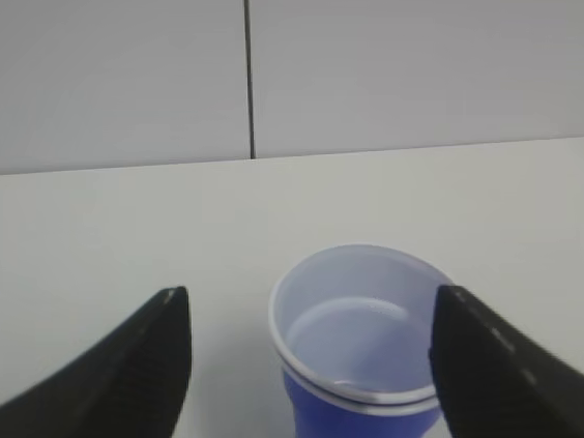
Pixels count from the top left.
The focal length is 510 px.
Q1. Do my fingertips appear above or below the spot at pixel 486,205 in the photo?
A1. below

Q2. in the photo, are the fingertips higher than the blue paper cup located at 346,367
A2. yes

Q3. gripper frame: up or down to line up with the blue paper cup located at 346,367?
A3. down

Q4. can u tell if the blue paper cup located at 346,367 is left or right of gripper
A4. right

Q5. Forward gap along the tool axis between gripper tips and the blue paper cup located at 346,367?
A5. roughly 6.9 centimetres

